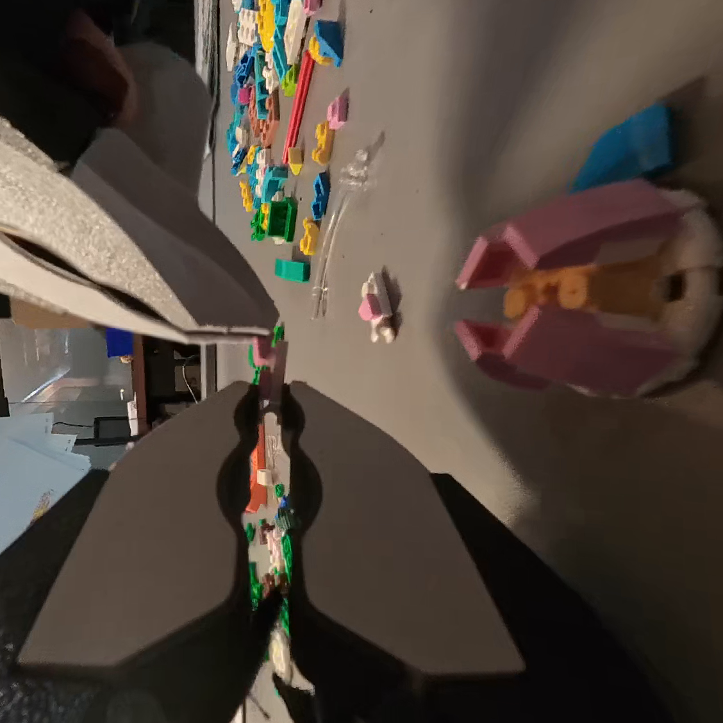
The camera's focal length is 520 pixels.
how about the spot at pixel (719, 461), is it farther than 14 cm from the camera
no
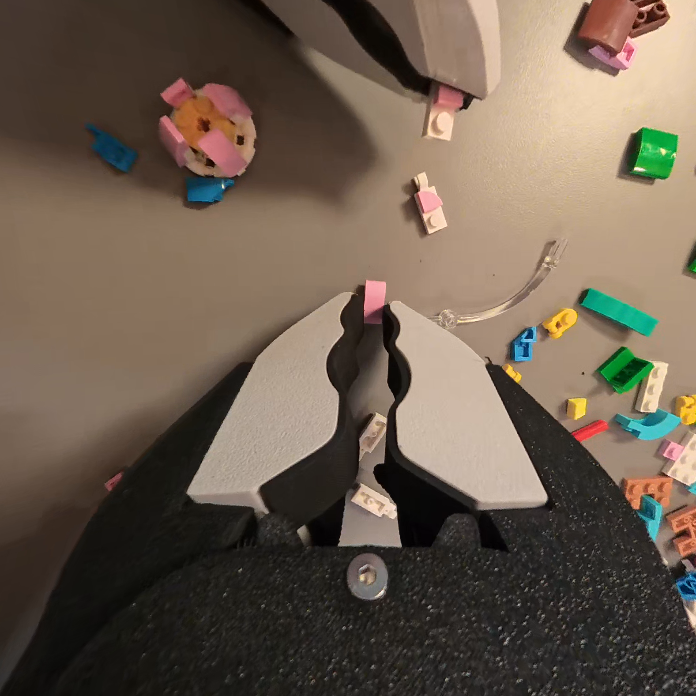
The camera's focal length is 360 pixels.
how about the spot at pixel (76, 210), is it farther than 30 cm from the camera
no
